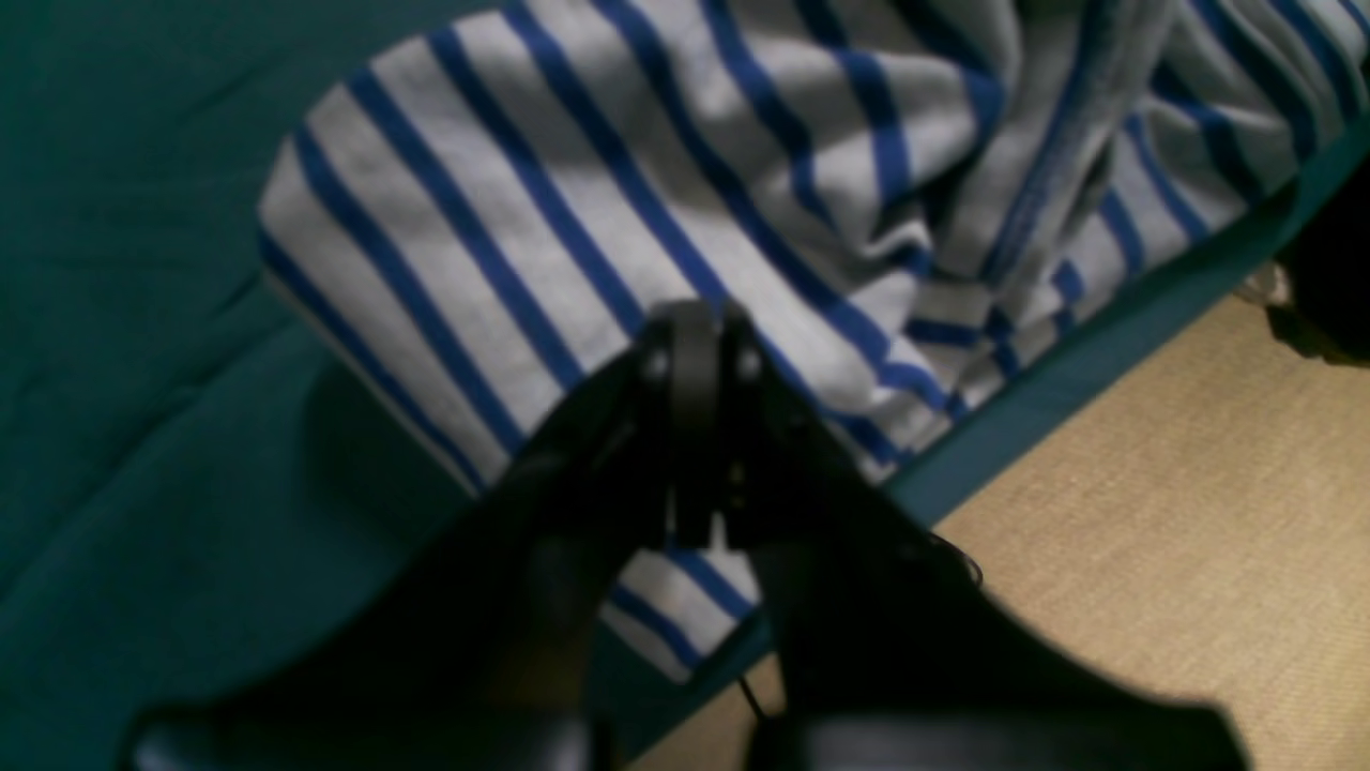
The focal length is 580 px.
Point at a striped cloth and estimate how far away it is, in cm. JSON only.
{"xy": [906, 169], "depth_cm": 13.4}
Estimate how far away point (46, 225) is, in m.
0.171
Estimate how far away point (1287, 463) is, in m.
0.881
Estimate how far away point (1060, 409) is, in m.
0.157
